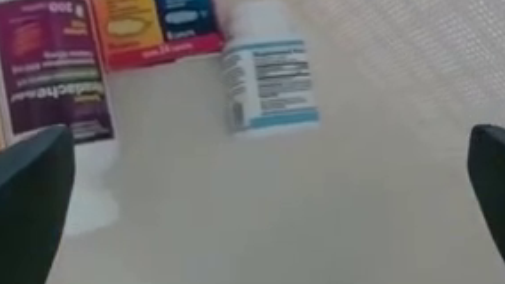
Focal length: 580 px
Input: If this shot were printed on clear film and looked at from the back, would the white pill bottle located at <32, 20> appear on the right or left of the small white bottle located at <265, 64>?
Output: right
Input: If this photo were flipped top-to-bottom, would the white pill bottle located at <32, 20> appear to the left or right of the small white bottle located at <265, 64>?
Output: left
